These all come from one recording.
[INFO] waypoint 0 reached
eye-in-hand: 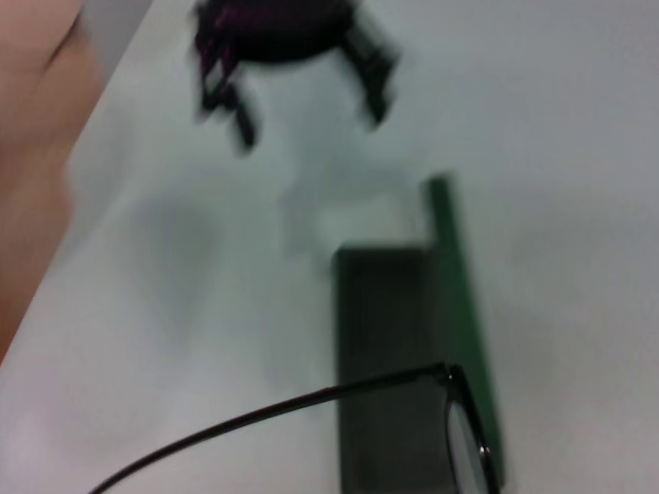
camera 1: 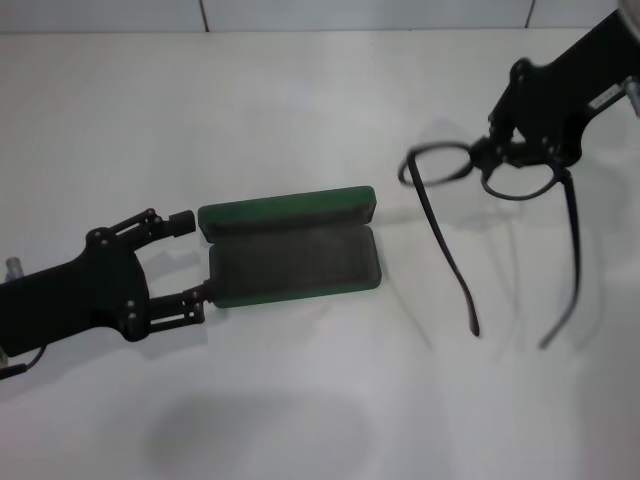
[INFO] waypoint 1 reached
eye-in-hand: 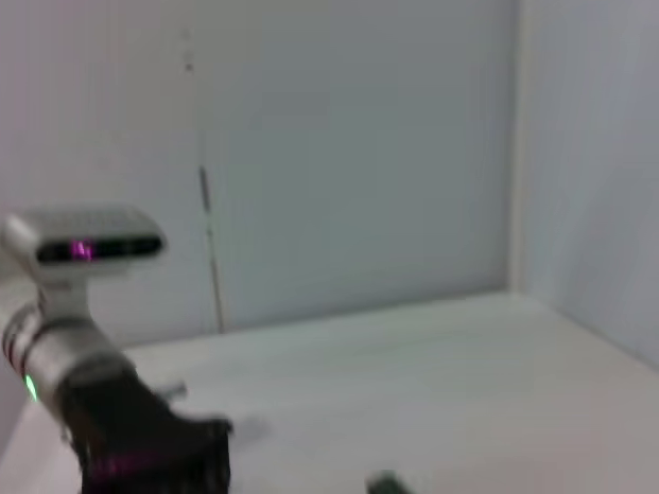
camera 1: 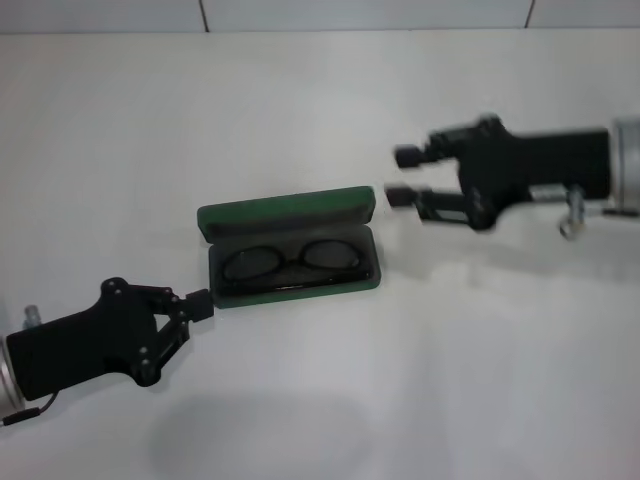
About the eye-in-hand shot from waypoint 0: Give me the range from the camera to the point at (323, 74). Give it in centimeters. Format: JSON {"answer_cm": 52.1}
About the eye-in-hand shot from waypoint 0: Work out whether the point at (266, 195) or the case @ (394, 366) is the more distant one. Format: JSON {"answer": "point at (266, 195)"}
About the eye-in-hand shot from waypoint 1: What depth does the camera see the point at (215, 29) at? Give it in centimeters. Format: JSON {"answer_cm": 64.9}
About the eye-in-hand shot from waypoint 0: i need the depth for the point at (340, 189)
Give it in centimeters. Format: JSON {"answer_cm": 45.0}
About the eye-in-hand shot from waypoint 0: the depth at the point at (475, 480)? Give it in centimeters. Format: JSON {"answer_cm": 32.6}
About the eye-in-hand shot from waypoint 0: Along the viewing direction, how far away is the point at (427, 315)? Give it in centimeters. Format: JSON {"answer_cm": 38.2}
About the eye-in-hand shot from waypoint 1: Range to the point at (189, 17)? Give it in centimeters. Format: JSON {"answer_cm": 64.1}
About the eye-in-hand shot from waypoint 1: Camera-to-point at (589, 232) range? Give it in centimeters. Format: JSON {"answer_cm": 69.0}
